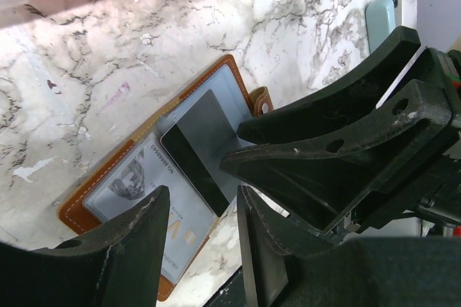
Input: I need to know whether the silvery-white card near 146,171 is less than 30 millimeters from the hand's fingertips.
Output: No
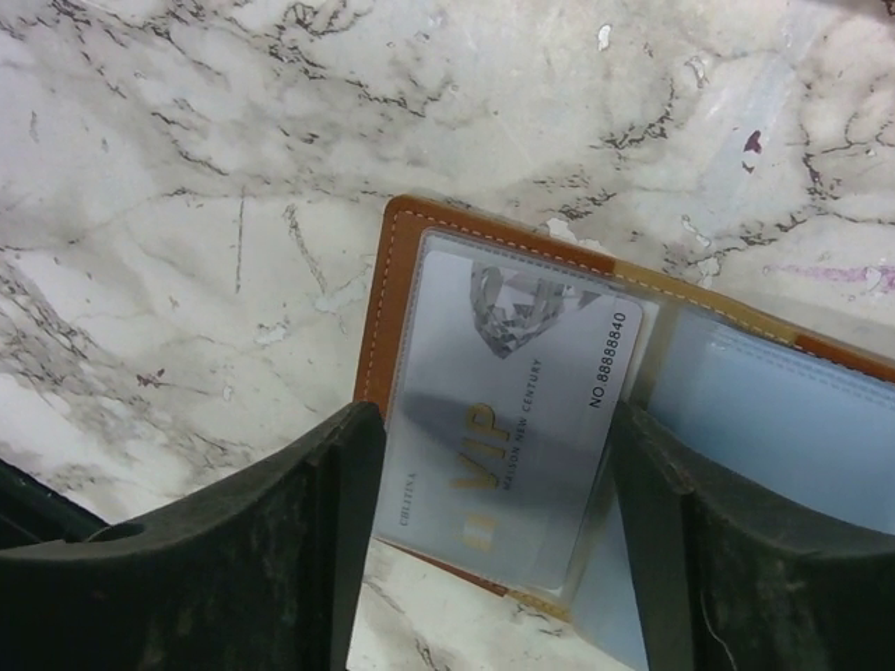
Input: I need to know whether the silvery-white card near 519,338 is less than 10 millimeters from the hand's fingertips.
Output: No
